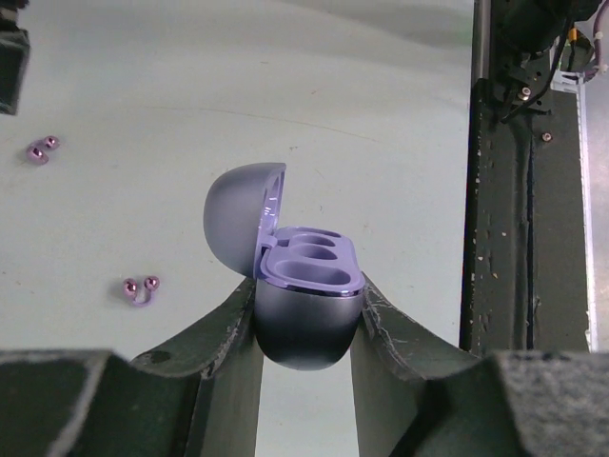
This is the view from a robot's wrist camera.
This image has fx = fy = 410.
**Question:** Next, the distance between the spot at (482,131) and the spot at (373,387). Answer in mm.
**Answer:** 418 mm

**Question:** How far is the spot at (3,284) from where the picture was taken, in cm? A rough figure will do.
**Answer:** 35 cm

